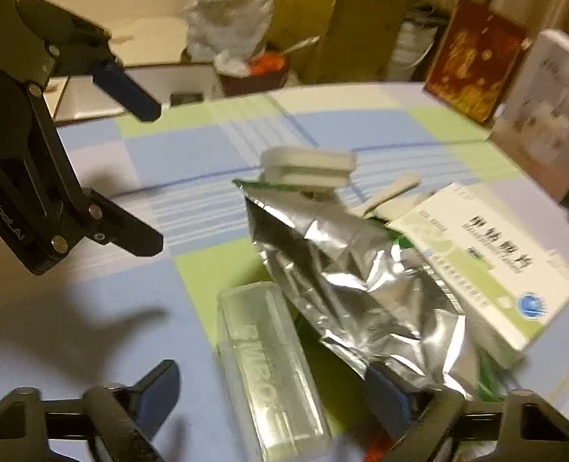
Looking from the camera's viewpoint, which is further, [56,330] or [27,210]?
[56,330]

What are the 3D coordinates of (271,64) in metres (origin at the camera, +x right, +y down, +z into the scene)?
(-0.032, -0.464, 1.028)

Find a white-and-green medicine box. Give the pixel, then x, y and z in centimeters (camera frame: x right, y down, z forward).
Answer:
(488, 262), at (12.5, 1.6, 21.7)

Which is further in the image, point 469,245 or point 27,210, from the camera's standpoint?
point 469,245

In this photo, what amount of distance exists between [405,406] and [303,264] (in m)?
0.095

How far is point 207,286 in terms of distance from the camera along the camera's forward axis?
23.8 cm

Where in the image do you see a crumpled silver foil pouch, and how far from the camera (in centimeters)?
[352, 267], 18.2 centimeters

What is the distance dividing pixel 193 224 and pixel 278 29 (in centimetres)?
105.1

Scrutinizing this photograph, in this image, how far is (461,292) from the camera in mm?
207

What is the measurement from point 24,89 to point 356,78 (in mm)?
1301

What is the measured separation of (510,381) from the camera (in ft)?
0.760

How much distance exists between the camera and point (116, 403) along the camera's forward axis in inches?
3.13

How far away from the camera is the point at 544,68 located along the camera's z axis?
1.244ft

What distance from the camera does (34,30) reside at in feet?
0.490

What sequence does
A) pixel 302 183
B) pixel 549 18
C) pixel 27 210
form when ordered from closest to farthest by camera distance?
pixel 27 210, pixel 302 183, pixel 549 18

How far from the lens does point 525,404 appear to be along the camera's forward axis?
0.075 meters

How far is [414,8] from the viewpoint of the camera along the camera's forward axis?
4.016ft

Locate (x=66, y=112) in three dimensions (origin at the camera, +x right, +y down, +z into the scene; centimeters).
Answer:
(-47.3, -27.3, 74.7)

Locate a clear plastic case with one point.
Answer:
[262, 330]

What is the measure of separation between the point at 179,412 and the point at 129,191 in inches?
6.81
